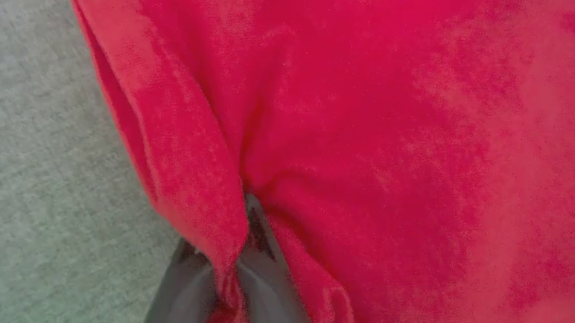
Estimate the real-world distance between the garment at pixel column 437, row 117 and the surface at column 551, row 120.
5 centimetres
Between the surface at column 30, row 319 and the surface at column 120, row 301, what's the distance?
2 centimetres
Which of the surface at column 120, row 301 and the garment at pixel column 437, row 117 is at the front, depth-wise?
the surface at column 120, row 301
